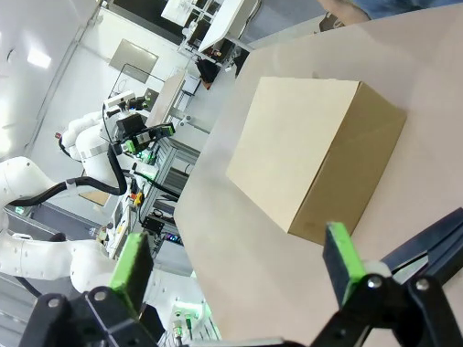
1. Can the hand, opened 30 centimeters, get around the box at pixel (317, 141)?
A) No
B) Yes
B)
